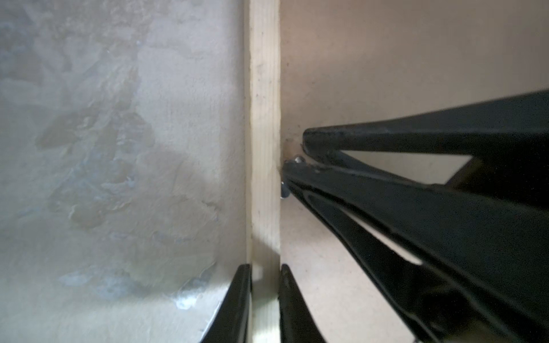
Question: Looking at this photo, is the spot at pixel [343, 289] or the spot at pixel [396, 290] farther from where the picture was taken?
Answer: I think the spot at pixel [343, 289].

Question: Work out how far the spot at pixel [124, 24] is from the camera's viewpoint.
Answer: Roughly 3.6 inches.

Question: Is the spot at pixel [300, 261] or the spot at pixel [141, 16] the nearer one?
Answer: The spot at pixel [141, 16] is the nearer one.

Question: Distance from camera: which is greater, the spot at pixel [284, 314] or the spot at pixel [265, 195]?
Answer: The spot at pixel [265, 195], I'd say.

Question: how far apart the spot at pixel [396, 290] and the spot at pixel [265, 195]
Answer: Around 2.4 inches.

